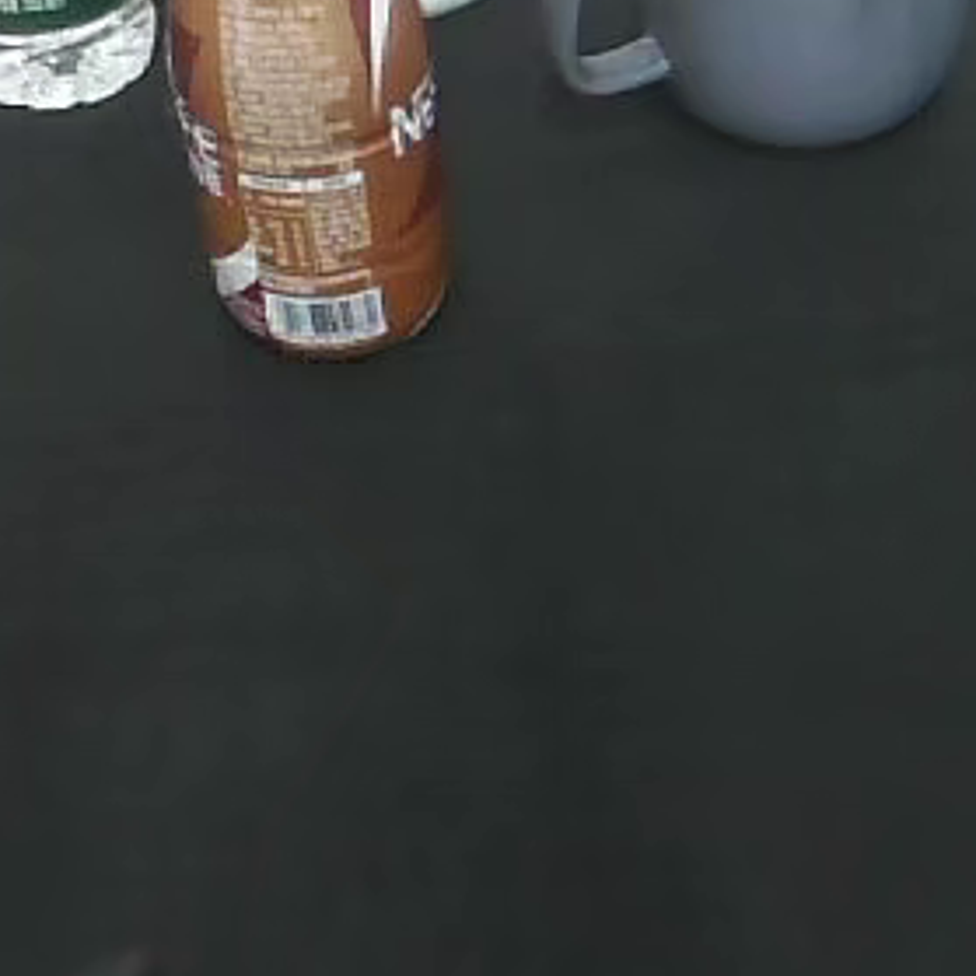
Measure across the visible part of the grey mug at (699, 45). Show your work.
Physical size ≈ 10.2 cm
Opposite edges: (547, 45), (960, 45)
Size in pixels = 960 - 547 = 413 px
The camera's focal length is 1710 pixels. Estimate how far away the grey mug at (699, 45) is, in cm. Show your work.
Depth = focal length × physical size / size in pixels = 1710 × 10.2 / 413 = 42.2 cm
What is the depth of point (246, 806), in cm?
31.3
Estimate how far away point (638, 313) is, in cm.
38.6
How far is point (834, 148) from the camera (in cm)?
41.9
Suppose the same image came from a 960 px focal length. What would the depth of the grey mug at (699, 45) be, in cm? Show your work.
Depth = focal length × physical size / size in pixels = 960 × 10.2 / 413 = 23.7 cm
